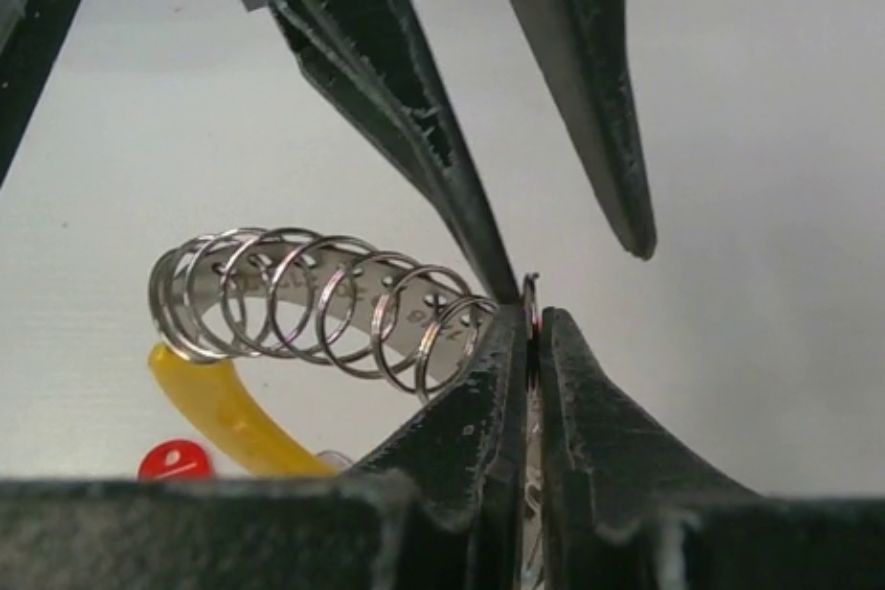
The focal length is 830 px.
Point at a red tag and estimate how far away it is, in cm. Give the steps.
Pixel: (173, 451)
Opposite edges: (144, 458), (207, 458)
Size in the image = 207 - 144 = 63 px
Real size ≈ 2.1 cm
Depth = focal length * real size / size in the image = 830 * 2.1 / 63 = 27.7 cm
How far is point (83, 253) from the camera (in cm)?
33.0
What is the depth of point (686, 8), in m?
0.463
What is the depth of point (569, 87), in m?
0.156
